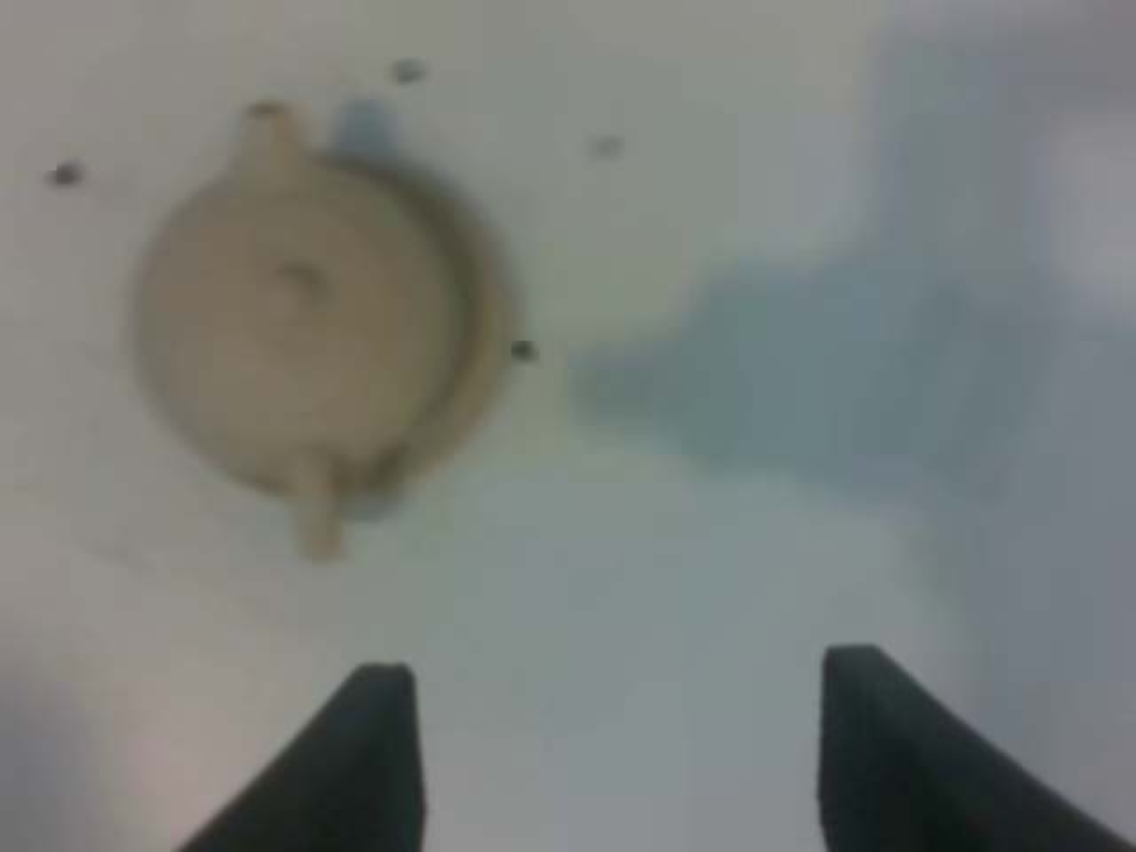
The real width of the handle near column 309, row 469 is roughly 0.4 inches.
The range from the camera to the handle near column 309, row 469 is 11.4 inches.
